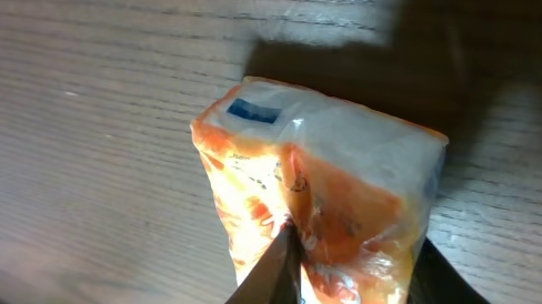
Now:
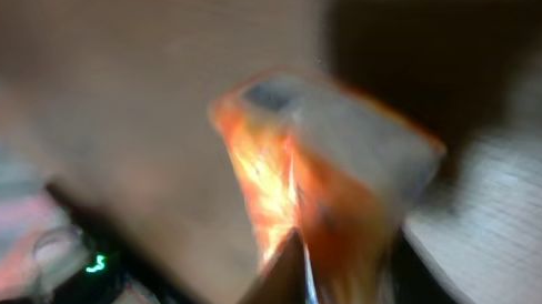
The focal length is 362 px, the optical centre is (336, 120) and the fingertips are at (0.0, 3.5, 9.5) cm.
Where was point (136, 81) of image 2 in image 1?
[7, 140]
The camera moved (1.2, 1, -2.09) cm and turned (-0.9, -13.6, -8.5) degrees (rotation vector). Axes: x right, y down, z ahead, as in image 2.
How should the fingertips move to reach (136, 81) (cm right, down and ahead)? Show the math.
In image 1: (7, 140)
Lens distortion: small
Without the rotation = (7, 140) rotated by (0.9, 13.6, 8.5) degrees = (139, 96)
Disparity in y = 96 - 81 = 15 px
Pixels from centre = 96 - 120 = -24 px
Depth = (focal length * move down - pixels from centre * move ahead) / disparity = (362 * 1 - (-24) * (-2.09)) / 15 = (362 - 50.16) / 15 = 311.84 / 15 = 20.8 cm
Right of the camera = (x - centre x) * depth / focal length = (136 - 336) * 20.8 / 362 = -11.5 cm
Down from the camera = (y - centre y) * depth / focal length = (81 - 120) * 20.8 / 362 = -2.2 cm
From the fingertips = (right, down, depth) - fingertips = (-11.5, -2.2, 20.8) - (0.0, 3.5, 9.5) = (-11.5, -5.7, 11.3) cm
Between the fingers? no
